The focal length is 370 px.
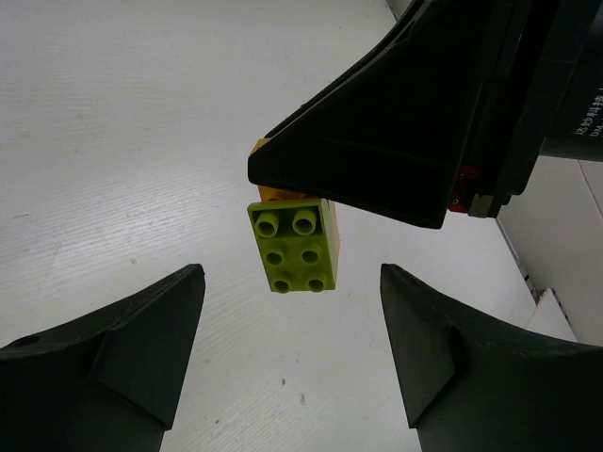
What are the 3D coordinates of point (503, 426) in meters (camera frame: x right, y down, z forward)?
(0.034, 0.033, 0.062)

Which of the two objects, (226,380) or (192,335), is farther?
(226,380)

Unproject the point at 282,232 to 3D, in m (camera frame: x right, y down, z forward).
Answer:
(-0.009, 0.000, 0.156)

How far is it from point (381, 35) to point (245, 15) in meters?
0.305

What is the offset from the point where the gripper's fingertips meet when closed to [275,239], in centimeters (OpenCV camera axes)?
(-0.6, -1.3, 0.7)

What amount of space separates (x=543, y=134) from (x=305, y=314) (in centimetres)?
30.4

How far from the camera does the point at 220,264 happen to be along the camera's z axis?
0.343 meters

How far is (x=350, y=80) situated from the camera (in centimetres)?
12.6

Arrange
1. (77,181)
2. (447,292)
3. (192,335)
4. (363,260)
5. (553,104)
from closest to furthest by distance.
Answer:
(553,104) → (192,335) → (77,181) → (363,260) → (447,292)

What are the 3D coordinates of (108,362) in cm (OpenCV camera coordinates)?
(-4.2, 2.8, 7.9)

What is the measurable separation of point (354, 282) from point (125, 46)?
1.127 feet

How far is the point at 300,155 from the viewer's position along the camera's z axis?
0.141 metres

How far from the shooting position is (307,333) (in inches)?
14.85

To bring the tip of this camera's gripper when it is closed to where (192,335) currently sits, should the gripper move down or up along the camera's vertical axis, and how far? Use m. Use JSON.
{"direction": "down", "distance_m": 0.023}

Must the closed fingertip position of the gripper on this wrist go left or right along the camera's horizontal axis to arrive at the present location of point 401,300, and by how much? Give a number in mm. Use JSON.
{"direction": "right", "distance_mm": 36}

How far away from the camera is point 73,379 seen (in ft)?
0.221

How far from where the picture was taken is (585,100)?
11.3cm

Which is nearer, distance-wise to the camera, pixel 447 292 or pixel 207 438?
pixel 207 438

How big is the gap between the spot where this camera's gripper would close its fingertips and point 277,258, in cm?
1.5

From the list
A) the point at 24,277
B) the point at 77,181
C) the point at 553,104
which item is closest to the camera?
the point at 553,104

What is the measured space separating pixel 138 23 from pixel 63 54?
3.43 inches

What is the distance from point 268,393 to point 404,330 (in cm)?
25.7

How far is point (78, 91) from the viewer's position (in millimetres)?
311

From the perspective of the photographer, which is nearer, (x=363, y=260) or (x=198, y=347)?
(x=198, y=347)

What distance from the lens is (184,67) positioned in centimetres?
38.3

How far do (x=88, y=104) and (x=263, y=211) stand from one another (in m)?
0.251

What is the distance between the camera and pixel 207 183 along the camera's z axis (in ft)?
1.180
